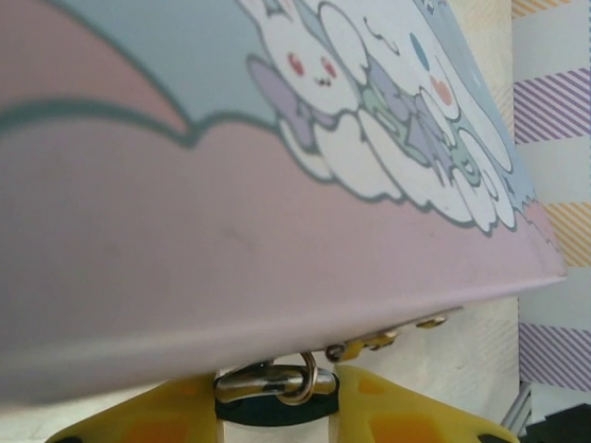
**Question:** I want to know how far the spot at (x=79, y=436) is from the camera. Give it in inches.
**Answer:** around 2.4 in

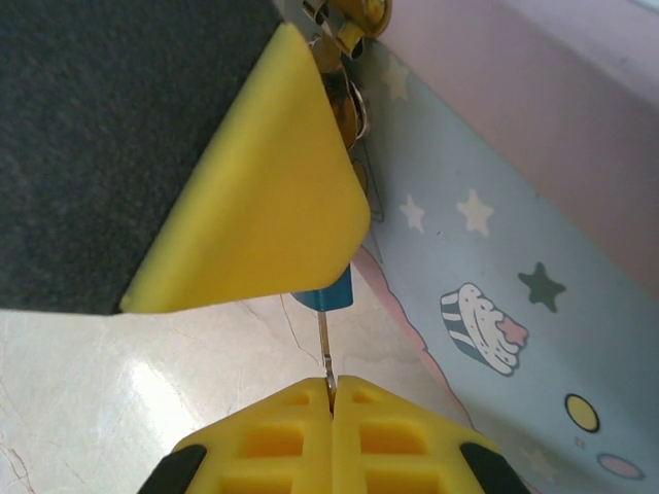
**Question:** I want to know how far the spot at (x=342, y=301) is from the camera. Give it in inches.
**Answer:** around 3.1 in

